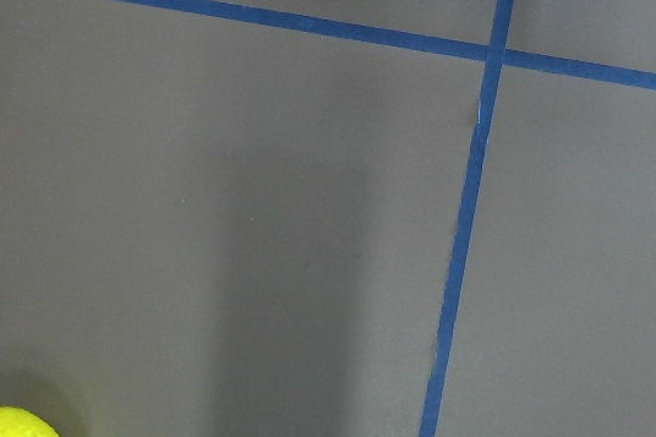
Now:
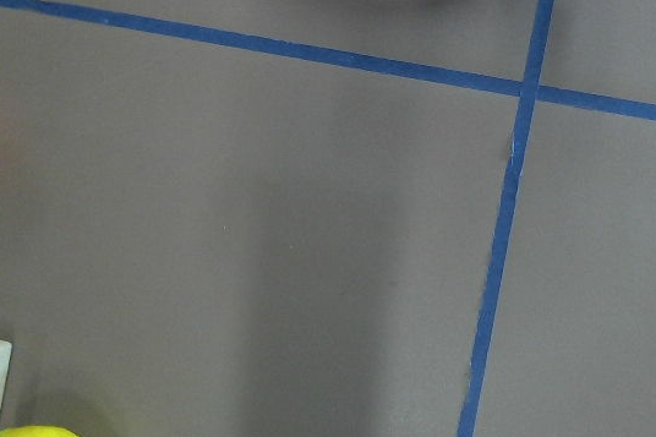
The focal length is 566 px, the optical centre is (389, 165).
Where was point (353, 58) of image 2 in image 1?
[313, 22]
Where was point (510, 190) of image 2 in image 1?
[477, 158]
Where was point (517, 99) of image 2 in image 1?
[483, 64]
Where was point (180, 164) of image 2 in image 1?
[135, 136]
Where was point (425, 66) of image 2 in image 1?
[388, 31]
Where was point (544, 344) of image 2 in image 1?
[511, 313]
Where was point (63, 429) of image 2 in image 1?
[20, 409]
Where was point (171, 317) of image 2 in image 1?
[131, 294]
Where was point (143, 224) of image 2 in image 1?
[98, 199]
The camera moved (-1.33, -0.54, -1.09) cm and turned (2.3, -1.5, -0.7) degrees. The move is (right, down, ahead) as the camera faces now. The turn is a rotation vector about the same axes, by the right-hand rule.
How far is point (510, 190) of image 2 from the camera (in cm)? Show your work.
In image 1: (477, 158)
Lens distortion: small
Corrected for the turn = (477, 158) rotated by (-2.3, 1.5, 0.7) degrees = (492, 182)
Parallax in x = 492 - 510 = -18 px
Pixels from centre = 492 - 389 = 103 px
Depth = (focal length * move right - pixels from centre * move ahead) / parallax = (566 * (-1.33) - 103 * (-1.09)) / (-18) = (-752.78 - (-112.27)) / (-18) = -640.51 / (-18) = 35.6 cm
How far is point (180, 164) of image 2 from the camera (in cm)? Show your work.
In image 1: (135, 136)
Lens distortion: small
Corrected for the turn = (135, 136) rotated by (-2.3, 1.5, 0.7) degrees = (153, 156)
Parallax in x = 153 - 180 = -27 px
Pixels from centre = 153 - 389 = -236 px
Depth = (focal length * move right - pixels from centre * move ahead) / parallax = (566 * (-1.33) - (-236) * (-1.09)) / (-27) = (-752.78 - 257.24) / (-27) = -1010.02 / (-27) = 37.4 cm
